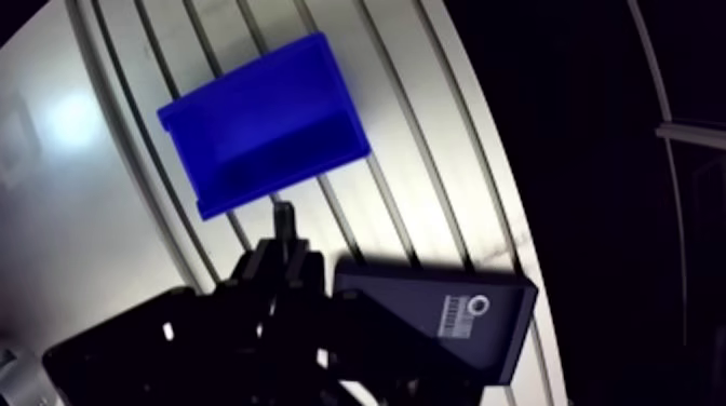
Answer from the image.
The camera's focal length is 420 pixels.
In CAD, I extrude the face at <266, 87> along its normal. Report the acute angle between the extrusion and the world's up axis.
5 degrees
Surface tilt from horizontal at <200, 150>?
60 degrees
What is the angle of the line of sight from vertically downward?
13 degrees
